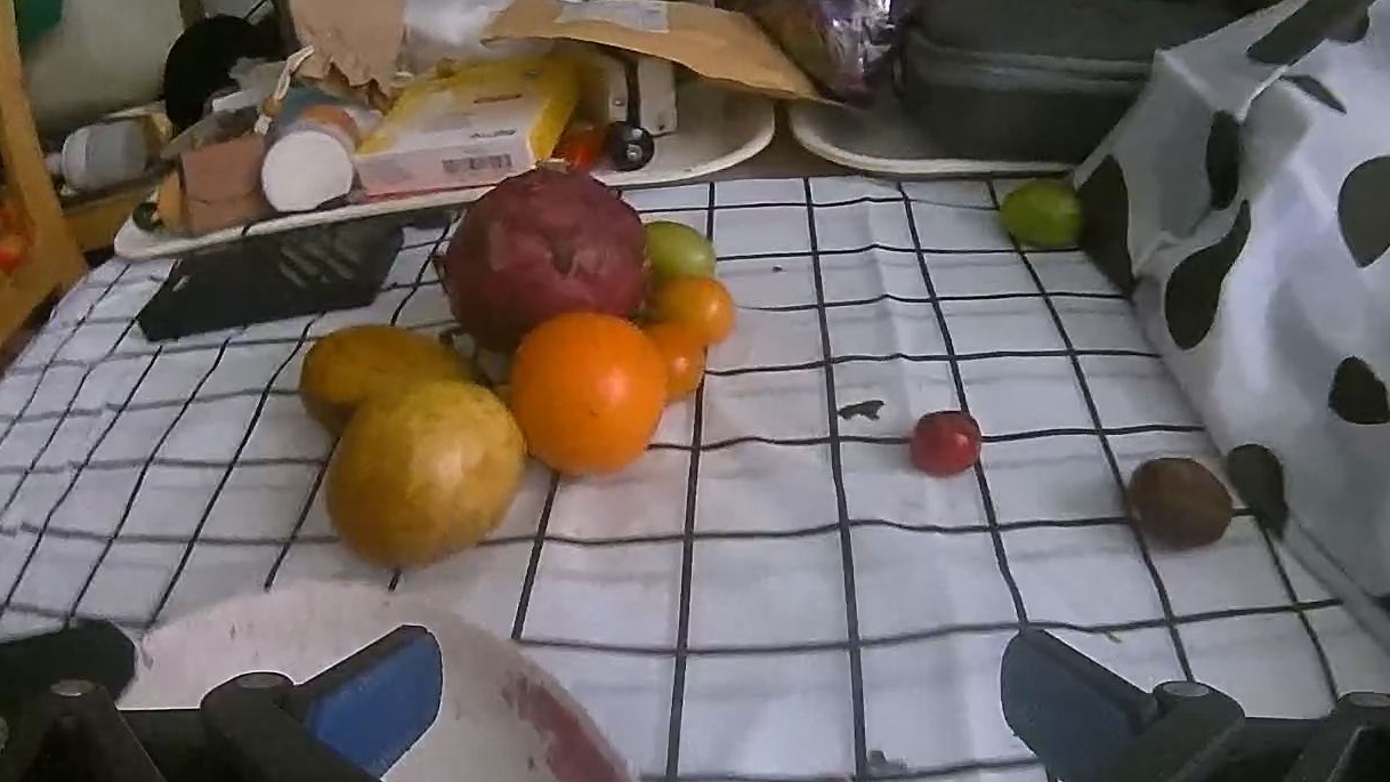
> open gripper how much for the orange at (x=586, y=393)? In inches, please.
1.9 inches.
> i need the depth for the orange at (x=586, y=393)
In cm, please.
25.7 centimetres.
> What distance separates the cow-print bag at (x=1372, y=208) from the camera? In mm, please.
246 millimetres.
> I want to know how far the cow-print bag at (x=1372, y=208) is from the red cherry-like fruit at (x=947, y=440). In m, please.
0.195 metres.
